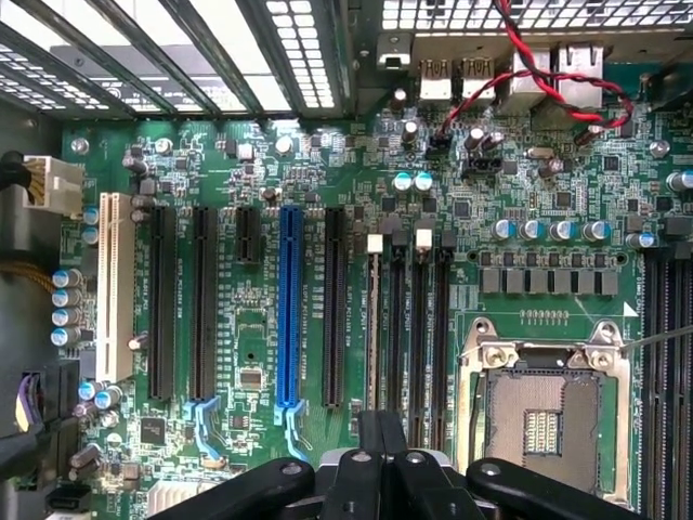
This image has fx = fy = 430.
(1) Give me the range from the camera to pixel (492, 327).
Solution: Close to 19.5 cm.
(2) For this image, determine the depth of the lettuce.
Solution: The camera can't see the lettuce from here.
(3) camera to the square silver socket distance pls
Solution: The depth is 19.3 cm.
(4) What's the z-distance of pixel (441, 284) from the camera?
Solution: Approximately 19.5 cm.
